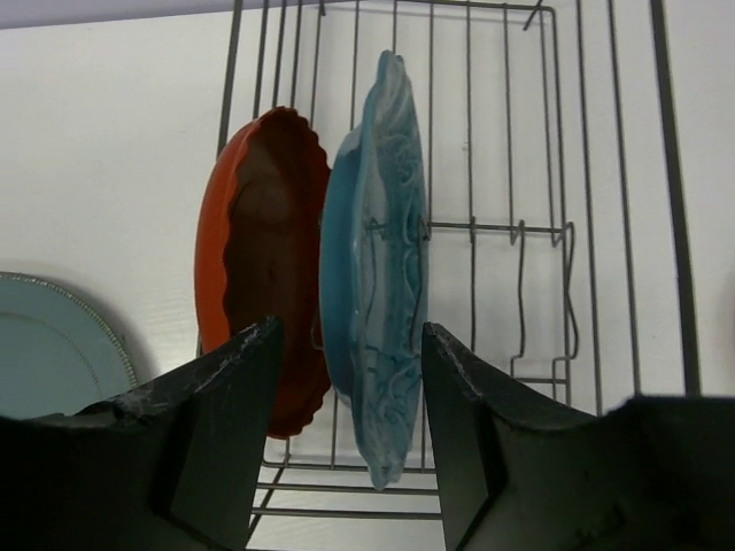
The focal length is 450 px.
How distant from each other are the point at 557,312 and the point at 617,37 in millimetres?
254

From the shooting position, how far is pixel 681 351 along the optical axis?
13.53 inches

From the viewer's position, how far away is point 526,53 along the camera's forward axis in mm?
383

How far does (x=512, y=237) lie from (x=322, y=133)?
0.561 feet

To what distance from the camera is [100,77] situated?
0.362 metres

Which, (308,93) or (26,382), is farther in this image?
(308,93)

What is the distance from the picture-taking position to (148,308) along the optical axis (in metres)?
0.329

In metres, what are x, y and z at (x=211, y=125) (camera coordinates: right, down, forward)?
(-0.124, -0.123, 0.359)

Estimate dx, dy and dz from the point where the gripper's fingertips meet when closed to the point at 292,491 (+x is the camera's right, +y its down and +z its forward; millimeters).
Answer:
(-46, 130, 162)

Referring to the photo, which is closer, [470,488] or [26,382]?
[470,488]

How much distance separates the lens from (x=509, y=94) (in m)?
0.372

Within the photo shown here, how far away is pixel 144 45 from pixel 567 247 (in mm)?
382

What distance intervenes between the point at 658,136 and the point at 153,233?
418 mm

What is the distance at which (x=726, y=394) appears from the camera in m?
0.340

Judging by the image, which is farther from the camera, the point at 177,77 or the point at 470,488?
the point at 177,77

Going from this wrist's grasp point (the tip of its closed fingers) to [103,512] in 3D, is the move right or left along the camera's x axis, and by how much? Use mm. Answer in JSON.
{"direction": "left", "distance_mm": 27}

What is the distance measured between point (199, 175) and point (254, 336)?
0.266 metres

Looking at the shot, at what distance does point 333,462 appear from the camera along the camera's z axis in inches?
12.39

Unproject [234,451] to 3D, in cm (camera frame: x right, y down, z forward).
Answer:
(-3.0, 3.8, 10.0)

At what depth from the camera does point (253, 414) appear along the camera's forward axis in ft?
0.376

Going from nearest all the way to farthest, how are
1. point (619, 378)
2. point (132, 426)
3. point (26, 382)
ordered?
point (132, 426) < point (26, 382) < point (619, 378)

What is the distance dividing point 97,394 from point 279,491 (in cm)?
14.3

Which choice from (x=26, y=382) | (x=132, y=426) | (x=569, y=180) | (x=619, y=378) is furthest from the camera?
(x=569, y=180)

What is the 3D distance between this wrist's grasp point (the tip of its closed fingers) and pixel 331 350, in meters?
0.013

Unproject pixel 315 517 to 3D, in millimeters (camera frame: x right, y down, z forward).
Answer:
(-36, 164, 309)

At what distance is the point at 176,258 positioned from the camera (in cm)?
33.7

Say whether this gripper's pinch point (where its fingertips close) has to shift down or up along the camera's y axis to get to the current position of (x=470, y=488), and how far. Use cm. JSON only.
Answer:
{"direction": "down", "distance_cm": 1.8}
